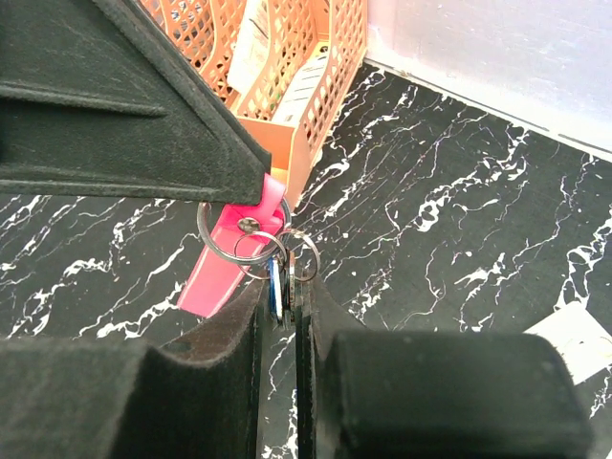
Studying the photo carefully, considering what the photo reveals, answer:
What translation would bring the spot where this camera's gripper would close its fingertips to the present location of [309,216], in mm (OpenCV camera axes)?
(11, -37, 311)

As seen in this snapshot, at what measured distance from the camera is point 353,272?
417mm

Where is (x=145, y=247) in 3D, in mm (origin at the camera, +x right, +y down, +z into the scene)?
(-205, 18, 477)

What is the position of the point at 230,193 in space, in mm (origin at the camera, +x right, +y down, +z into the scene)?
(-22, -12, 111)

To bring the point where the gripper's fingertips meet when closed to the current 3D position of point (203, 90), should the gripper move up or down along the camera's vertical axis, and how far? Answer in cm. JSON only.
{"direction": "up", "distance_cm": 5.6}

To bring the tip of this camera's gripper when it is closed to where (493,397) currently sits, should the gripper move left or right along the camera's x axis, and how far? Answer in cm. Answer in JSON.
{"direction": "right", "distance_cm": 2.4}

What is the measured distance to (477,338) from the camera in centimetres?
3.5

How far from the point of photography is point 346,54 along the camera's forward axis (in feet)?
1.70

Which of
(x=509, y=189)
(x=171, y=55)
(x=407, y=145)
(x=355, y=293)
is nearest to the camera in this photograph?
(x=171, y=55)

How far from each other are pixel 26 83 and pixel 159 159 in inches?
1.36

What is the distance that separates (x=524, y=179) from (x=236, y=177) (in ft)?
1.42

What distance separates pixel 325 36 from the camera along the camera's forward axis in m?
0.59

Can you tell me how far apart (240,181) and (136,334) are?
0.38 m

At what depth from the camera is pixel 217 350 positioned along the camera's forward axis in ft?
0.23

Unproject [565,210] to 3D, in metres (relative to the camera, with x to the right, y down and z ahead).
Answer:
(0.287, -0.025, 0.412)

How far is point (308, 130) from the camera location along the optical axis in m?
0.45

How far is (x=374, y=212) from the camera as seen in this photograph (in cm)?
44.9

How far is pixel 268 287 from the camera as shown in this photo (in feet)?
0.42

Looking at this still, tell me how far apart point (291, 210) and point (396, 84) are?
25.2 centimetres

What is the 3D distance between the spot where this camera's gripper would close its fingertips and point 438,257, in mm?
302

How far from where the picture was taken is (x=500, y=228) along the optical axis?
415mm

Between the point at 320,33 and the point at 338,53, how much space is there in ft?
0.45

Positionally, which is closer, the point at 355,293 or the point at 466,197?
the point at 355,293

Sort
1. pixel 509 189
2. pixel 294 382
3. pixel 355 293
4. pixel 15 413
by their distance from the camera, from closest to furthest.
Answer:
pixel 15 413 → pixel 294 382 → pixel 355 293 → pixel 509 189

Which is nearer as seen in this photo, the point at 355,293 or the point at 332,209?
the point at 355,293

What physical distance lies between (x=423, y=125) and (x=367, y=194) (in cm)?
13.1
